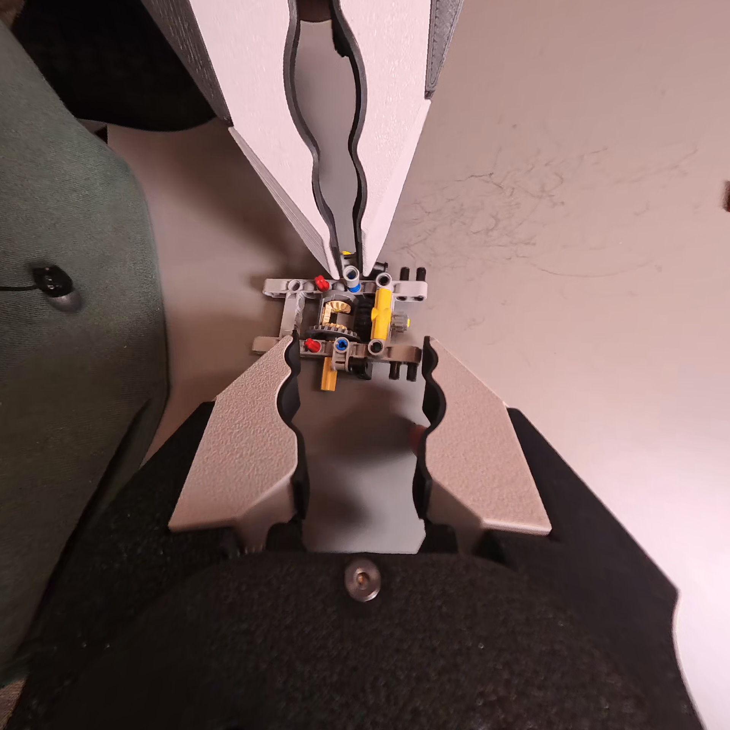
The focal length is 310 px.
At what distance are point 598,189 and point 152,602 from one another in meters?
0.235

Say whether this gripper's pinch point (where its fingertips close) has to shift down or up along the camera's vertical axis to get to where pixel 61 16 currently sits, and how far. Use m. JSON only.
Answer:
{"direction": "up", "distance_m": 0.213}

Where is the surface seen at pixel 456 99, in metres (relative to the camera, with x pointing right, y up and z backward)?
(0.054, 0.156, -0.181)

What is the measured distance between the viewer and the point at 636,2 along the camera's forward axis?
17.5 centimetres

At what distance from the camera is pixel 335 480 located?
0.518ft

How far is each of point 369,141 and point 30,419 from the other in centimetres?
17.0

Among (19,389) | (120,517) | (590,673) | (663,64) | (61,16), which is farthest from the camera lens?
(61,16)

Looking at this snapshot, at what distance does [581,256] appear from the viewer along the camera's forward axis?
15.9cm

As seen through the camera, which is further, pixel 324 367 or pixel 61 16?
pixel 61 16

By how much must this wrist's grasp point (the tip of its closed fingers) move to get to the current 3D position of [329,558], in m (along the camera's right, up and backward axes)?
(-0.006, -0.047, 0.100)

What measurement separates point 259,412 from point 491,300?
0.429ft

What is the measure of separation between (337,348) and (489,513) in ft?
0.324

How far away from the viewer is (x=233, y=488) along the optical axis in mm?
68

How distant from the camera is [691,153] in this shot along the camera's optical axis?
6.28 inches

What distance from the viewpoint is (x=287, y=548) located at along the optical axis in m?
0.056

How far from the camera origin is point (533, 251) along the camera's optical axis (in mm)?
162

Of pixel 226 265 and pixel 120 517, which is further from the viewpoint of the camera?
pixel 226 265

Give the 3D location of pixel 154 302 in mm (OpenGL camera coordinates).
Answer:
(-118, 35, -171)

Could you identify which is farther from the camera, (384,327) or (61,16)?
(61,16)

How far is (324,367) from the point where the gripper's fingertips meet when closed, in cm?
2.6

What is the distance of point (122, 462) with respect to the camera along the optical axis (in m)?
0.161

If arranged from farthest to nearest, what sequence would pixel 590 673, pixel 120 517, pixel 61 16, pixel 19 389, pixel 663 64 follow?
pixel 61 16
pixel 663 64
pixel 19 389
pixel 120 517
pixel 590 673

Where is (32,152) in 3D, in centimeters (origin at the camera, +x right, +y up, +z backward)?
(-15.9, 10.1, -14.6)

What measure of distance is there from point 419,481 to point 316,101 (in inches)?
9.07

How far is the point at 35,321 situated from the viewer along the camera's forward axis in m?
0.137

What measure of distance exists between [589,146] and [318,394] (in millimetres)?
200

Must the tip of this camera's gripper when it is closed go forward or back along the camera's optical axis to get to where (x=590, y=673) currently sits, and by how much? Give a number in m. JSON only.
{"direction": "back", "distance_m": 0.112}
